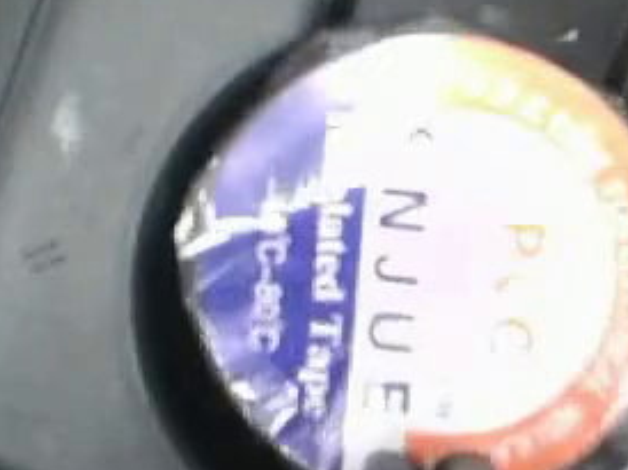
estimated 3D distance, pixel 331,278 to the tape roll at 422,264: 0.4 inches.
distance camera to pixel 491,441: 4.6 inches.
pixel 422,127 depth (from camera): 4.6 inches.
